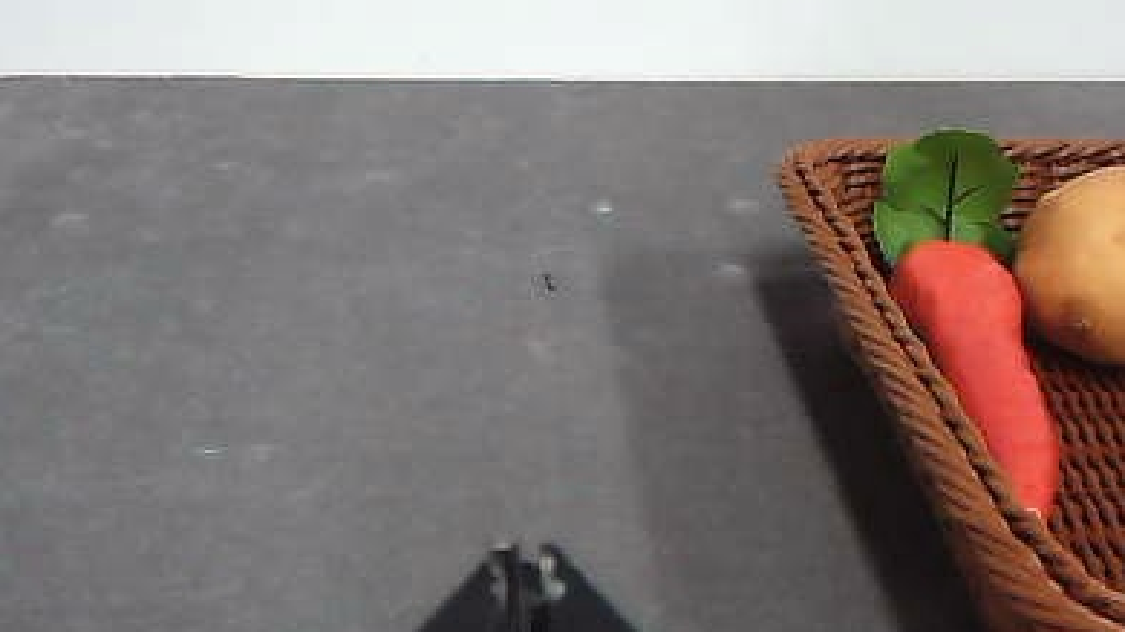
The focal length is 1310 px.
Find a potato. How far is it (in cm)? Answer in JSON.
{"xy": [1117, 264], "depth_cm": 41.2}
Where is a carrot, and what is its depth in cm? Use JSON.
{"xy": [976, 359], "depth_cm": 38.6}
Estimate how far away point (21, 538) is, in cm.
36.3
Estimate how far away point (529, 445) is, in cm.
41.2
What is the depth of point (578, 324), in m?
0.488
